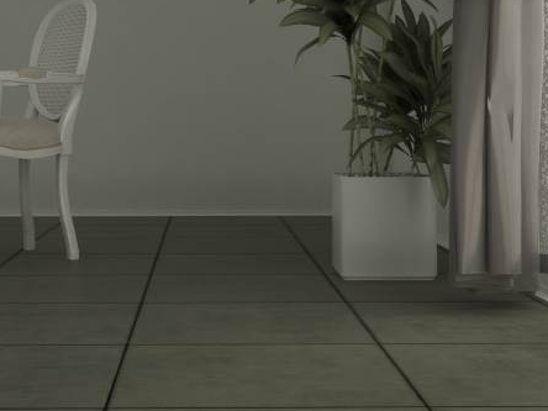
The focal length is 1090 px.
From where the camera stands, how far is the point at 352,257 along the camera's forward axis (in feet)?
12.4

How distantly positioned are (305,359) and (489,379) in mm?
420

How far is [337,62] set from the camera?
6.26 m

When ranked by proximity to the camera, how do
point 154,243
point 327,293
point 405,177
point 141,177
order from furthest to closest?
point 141,177 > point 154,243 > point 405,177 > point 327,293

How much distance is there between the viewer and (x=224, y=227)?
18.3ft

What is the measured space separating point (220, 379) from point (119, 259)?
2.01m

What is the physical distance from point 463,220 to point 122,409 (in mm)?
1336

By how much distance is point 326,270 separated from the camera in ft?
13.2

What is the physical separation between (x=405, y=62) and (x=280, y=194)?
2.45 meters

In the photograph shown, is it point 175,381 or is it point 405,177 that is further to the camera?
point 405,177

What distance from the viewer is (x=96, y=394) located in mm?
2219

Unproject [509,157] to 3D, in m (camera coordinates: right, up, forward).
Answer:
(0.66, 0.14, 3.11)

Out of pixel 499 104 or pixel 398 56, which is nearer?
pixel 499 104

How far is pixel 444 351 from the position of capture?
266cm

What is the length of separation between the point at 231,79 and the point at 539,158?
3187mm

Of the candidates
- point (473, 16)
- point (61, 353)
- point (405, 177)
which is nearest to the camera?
point (61, 353)

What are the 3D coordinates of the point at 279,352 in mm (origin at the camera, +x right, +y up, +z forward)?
(12, -345, 2629)

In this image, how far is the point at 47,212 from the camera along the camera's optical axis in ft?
20.4

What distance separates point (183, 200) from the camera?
6259 millimetres

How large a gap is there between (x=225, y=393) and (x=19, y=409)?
411 millimetres

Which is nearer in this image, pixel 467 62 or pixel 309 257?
pixel 467 62

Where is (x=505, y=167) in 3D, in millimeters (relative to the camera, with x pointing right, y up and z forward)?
(649, 110, 3105)

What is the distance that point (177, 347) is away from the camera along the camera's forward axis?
2.67 meters
